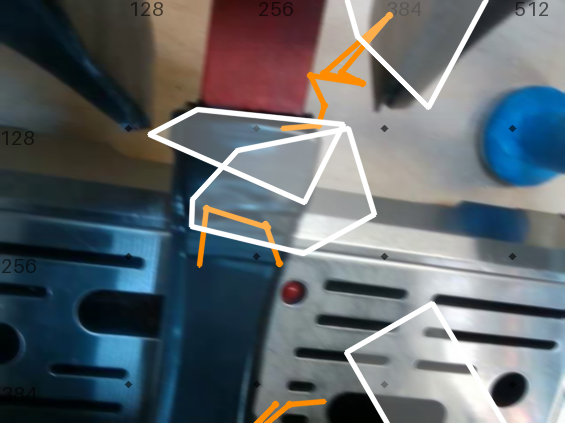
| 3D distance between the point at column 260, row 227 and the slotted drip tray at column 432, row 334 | 16.3 cm |
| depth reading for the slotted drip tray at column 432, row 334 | 23.8 cm |
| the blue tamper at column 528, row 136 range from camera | 25.6 cm |
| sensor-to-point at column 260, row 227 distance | 10.1 cm |
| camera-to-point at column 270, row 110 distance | 9.8 cm |
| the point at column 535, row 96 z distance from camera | 26.3 cm |
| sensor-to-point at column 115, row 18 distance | 10.1 cm |
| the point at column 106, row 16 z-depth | 9.5 cm |
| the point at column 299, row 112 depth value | 9.9 cm |
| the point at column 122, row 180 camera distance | 21.2 cm |
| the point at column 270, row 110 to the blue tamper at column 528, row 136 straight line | 19.9 cm |
